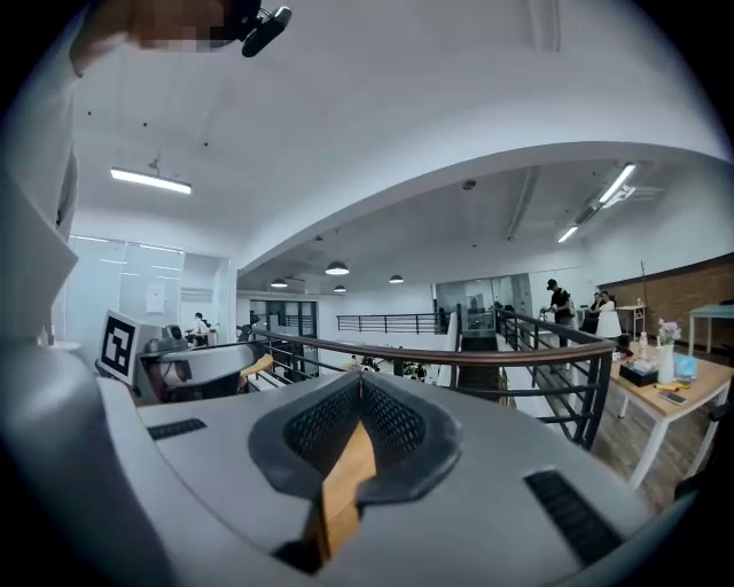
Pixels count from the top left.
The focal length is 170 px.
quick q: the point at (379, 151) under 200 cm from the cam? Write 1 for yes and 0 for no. 1
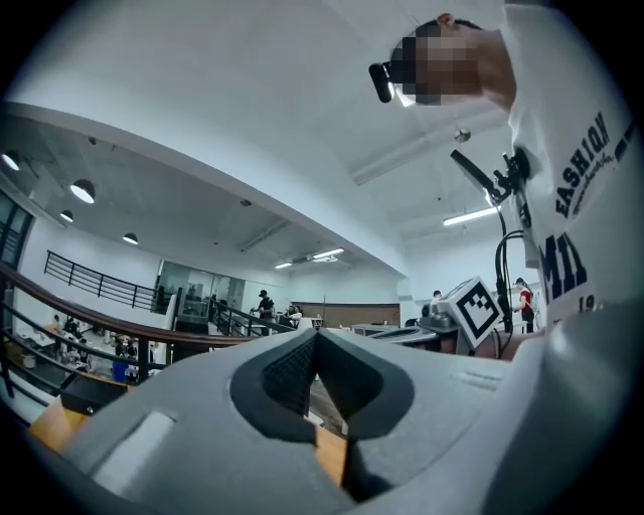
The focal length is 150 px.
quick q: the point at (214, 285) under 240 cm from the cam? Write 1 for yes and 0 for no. 0
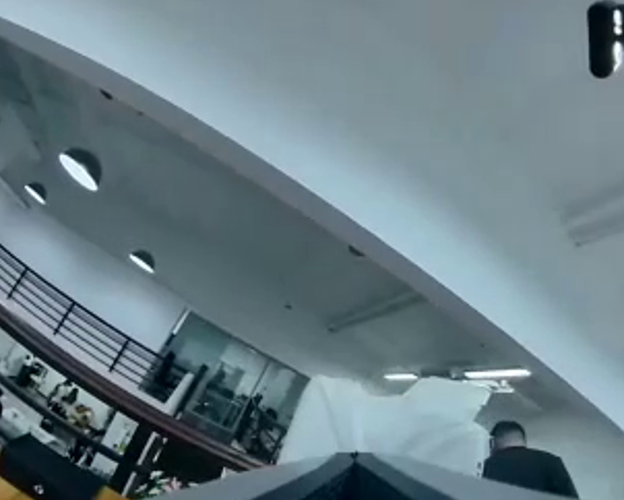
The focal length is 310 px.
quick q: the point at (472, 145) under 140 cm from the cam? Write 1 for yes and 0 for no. 0
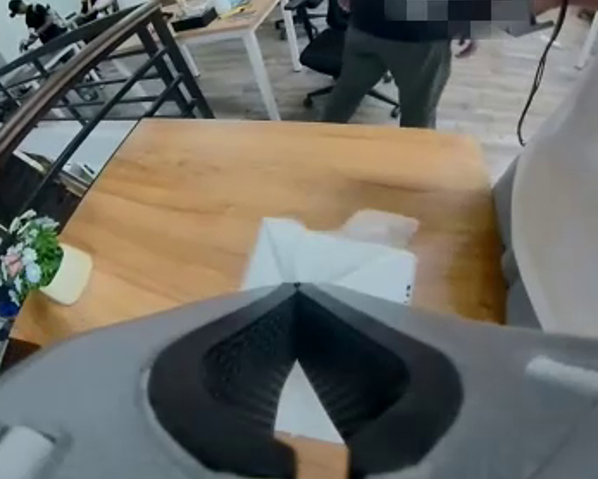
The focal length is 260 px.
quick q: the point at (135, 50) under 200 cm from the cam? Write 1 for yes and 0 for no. 1
